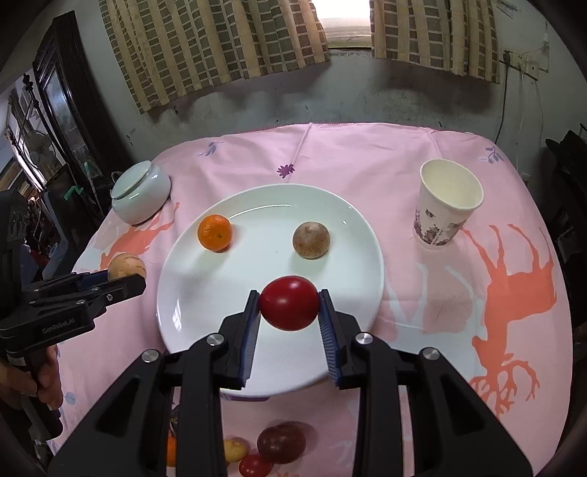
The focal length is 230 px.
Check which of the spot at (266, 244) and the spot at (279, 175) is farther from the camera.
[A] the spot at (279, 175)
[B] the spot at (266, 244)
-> A
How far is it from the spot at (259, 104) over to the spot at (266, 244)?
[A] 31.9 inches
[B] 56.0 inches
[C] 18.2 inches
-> A
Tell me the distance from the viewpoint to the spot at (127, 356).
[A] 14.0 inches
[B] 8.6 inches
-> B
